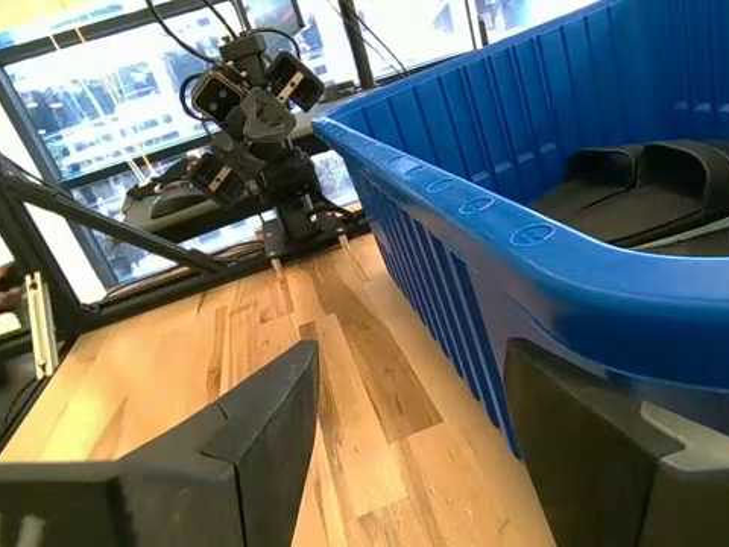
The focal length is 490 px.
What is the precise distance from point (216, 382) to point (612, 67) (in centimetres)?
60.9

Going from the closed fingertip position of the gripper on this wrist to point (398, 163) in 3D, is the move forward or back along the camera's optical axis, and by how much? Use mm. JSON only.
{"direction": "forward", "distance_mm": 127}

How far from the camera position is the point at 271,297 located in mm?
666

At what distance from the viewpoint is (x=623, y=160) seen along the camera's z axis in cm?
52.5

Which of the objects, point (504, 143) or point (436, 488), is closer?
point (436, 488)

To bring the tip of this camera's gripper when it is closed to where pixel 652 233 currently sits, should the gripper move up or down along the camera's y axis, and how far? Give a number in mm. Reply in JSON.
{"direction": "up", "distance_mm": 55}

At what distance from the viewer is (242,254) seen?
0.81m

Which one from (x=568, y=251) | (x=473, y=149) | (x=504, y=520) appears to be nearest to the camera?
(x=568, y=251)

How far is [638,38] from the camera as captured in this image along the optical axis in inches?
24.20

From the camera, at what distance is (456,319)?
0.973 ft

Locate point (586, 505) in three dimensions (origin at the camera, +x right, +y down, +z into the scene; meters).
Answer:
(0.033, 0.034, 0.072)

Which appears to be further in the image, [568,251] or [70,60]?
[70,60]

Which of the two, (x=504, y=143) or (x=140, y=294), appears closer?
(x=504, y=143)

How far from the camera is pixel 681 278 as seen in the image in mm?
83

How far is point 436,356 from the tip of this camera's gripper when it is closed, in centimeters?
34.3

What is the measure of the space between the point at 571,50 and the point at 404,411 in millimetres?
492

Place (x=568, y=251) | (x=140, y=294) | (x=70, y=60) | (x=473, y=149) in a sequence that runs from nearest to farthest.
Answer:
(x=568, y=251), (x=473, y=149), (x=140, y=294), (x=70, y=60)

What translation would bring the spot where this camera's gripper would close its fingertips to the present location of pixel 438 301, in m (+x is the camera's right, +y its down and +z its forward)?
(0.039, 0.000, 0.220)

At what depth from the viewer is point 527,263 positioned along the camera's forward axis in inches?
4.22

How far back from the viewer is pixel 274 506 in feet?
0.24

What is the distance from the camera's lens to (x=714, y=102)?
0.58 m

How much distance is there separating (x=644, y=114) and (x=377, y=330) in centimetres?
46.6

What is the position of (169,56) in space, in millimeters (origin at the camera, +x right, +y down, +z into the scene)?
(-1274, -1412, 3188)

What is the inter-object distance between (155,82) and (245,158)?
3.13 meters

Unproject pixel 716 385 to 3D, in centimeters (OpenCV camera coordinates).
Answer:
(6.0, 1.9, 8.3)

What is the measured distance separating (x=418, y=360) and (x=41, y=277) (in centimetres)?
57.2

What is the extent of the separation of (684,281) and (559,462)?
1.46 inches
